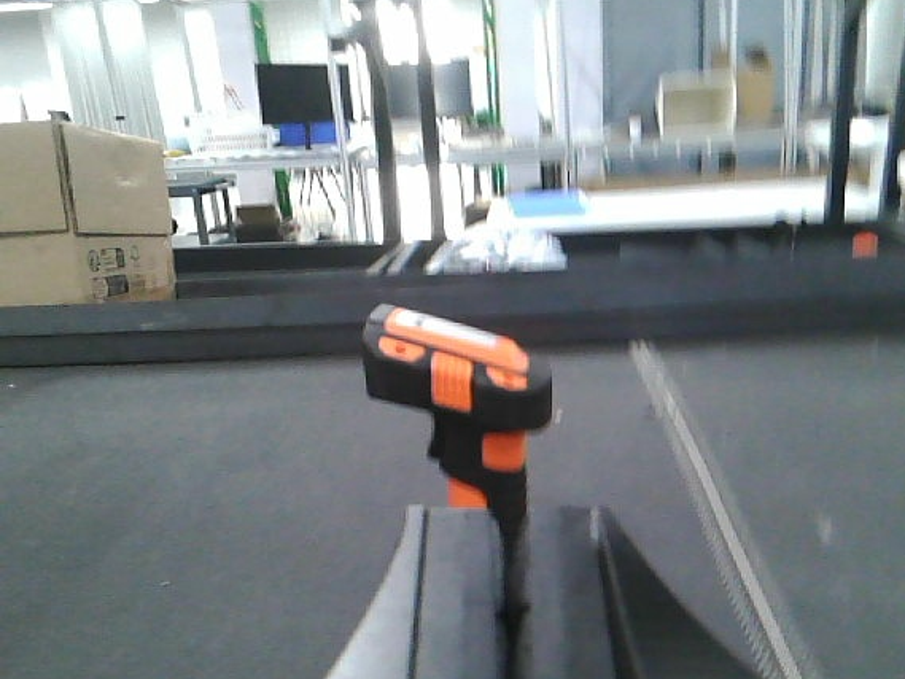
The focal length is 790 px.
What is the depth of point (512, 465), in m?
0.43
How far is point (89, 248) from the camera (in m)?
1.00
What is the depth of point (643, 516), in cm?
57.4
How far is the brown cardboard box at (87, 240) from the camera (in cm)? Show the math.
Actual size ≈ 21.5 cm
Opposite edges: (87, 129), (87, 301)
Apparent size = 301 - 129 = 172 px
Depth = focal length · actual size / apparent size = 790 · 21.5 / 172 = 98.8 cm
